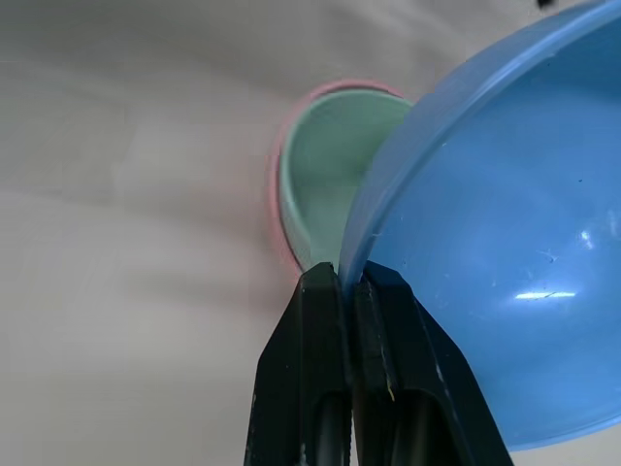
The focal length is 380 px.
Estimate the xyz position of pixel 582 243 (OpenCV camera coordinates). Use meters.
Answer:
(0.098, 0.004, 0.133)

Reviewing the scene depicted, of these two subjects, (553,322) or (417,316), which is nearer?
(417,316)

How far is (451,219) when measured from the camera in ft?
0.401

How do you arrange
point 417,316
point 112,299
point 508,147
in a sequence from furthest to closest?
point 112,299
point 508,147
point 417,316

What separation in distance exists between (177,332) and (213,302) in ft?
0.079

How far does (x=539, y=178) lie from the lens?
122 mm

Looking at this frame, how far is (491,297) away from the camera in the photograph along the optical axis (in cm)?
13.8

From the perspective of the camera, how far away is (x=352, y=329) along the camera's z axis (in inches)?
2.83

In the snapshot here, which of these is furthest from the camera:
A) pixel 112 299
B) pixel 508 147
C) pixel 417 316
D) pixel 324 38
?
pixel 324 38

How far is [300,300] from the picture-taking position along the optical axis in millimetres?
74

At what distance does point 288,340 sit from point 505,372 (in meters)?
0.115

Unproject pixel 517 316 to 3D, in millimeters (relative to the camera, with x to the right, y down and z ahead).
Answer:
(79, 31, 141)

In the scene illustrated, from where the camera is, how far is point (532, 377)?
143 mm

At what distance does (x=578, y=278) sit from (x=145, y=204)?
0.195 meters

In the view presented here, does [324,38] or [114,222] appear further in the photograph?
[324,38]

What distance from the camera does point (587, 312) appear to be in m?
0.140

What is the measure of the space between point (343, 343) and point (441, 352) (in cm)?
1.7

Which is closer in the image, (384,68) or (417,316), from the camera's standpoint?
(417,316)

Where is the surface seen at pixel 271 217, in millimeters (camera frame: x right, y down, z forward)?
(-19, -8, 219)

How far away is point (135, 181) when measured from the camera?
19.7 centimetres

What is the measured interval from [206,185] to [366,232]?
154 millimetres

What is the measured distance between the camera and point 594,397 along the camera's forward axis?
13.9 cm

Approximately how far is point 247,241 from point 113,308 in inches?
2.98
